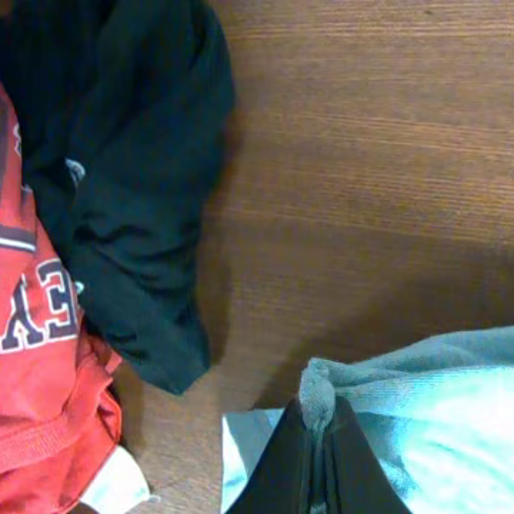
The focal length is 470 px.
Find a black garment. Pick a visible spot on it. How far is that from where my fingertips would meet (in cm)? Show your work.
Where the fingertips would meet: pixel (318, 422), depth ≈ 9.5 cm
Black garment: pixel (114, 64), depth ≈ 24.9 cm
Forward = object depth − fingertip depth = 24.9 − 9.5 = 15.4 cm
Right of the fingertips ≈ -11.2 cm
Down from the fingertips ≈ -13.8 cm
Total distance = √(forward² + right² + down²) = √(15.4² + (-11.2)² + (-13.8)²) = 23.5 cm
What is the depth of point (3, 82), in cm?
26.8
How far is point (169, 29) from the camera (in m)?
0.260
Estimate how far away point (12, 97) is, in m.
0.268
